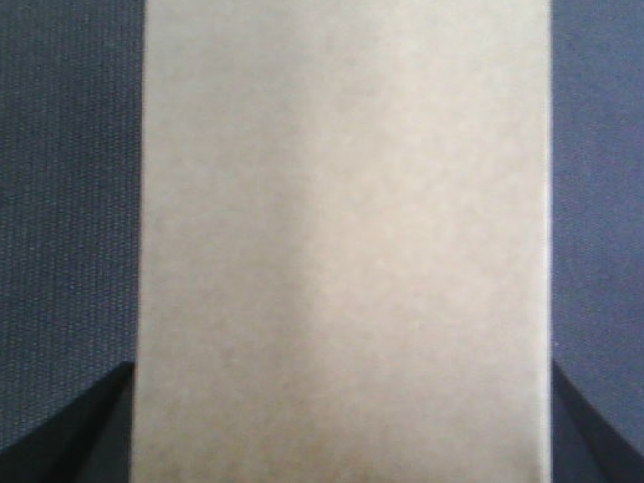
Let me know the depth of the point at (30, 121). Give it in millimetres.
about 209 mm
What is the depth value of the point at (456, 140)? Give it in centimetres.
about 7.8 cm
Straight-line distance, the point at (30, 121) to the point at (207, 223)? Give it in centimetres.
about 15.9 cm
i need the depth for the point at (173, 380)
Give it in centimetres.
about 7.7 cm
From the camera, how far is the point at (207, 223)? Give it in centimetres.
about 7.9 cm
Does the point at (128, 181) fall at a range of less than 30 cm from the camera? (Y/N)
Y
